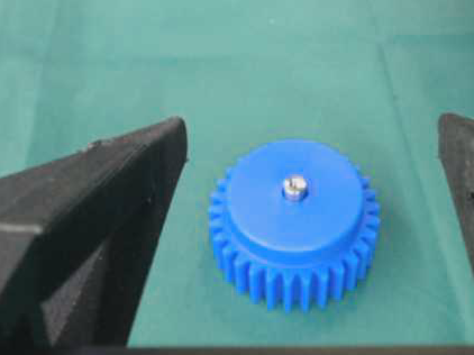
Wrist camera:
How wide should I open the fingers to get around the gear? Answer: 8.7 cm.
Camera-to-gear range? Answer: 36.0 cm.
